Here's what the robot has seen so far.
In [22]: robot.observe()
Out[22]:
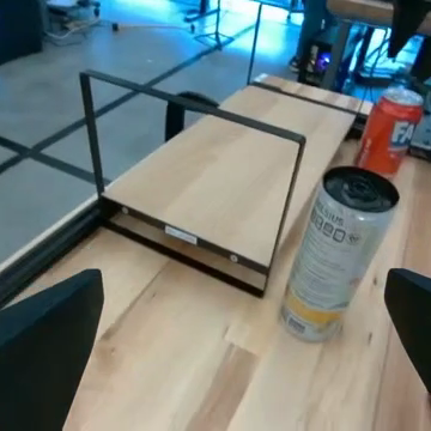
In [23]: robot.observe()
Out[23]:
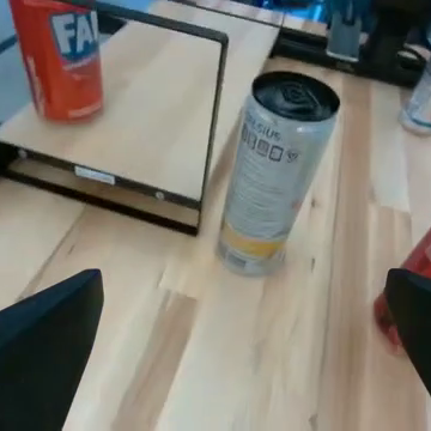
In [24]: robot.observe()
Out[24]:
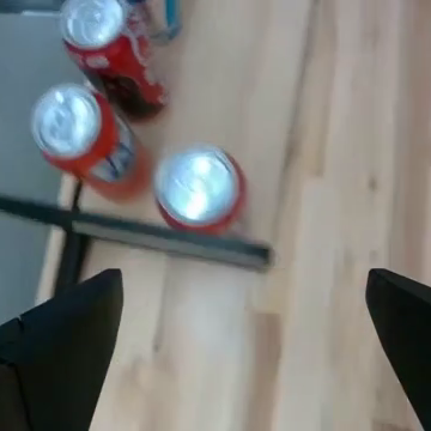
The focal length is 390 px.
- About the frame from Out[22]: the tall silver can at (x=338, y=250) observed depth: 11 inches
